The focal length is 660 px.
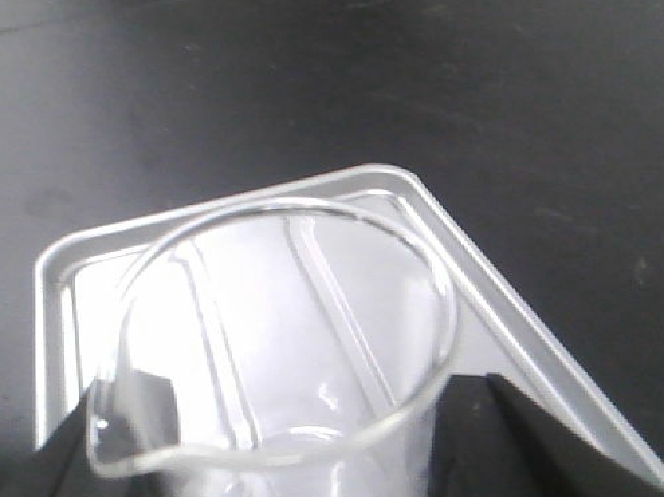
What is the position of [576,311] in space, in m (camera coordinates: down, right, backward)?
(0.022, 0.086, -0.239)

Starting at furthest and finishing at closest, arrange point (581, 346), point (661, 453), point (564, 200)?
point (564, 200)
point (581, 346)
point (661, 453)

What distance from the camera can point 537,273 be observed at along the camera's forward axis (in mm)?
253

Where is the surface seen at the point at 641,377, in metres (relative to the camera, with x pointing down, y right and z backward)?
(0.041, 0.098, -0.217)

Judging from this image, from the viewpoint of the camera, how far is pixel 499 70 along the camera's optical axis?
1.271 ft

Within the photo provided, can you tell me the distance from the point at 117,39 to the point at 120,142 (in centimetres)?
13.1

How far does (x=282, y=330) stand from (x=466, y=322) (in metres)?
0.062

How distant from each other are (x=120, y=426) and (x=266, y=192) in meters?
0.200

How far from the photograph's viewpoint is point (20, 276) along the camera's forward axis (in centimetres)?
24.7

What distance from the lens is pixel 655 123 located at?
1.121 feet

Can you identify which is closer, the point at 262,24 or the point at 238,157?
the point at 238,157

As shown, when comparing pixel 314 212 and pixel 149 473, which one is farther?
pixel 314 212

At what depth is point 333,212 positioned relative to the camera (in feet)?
0.759

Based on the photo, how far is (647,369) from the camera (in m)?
0.219

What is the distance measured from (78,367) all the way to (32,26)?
317 millimetres

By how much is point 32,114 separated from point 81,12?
14.6 centimetres

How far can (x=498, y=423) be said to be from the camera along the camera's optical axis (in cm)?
9.7

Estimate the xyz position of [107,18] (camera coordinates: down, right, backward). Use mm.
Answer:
(-158, -153, -447)

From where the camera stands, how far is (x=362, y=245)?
0.254 meters

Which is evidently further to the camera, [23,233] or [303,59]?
[303,59]

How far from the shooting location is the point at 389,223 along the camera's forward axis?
26.9 centimetres

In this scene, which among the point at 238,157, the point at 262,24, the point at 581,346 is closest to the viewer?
the point at 581,346

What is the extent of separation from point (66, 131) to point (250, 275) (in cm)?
15.5
